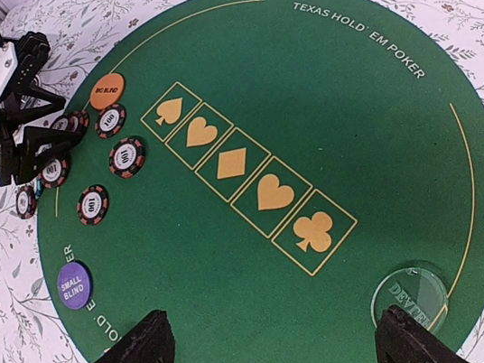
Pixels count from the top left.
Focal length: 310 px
Q: Between the orange BIG BLIND button seen at 107,91 and the card seen at 272,195, which has the larger pixel column number, counting from the image's left edge: the card seen at 272,195 or the orange BIG BLIND button seen at 107,91?
A: the card
Q: If a vertical line is drawn on the image halfway between the card seen at 272,195 and the orange BIG BLIND button seen at 107,91, is the orange BIG BLIND button seen at 107,91 to its right or left?
A: left
Q: Sliding the purple button seen at 73,283 straight sideways out of the frame, which way is the longer trip, left or right?
A: right
Q: Is the purple button seen at 73,283 most distant from the right or left edge of the photo?
A: right
Q: Reading the photo row by row from the top, which of the purple button seen at 73,283 or the card seen at 272,195 would you reach first?
A: the card
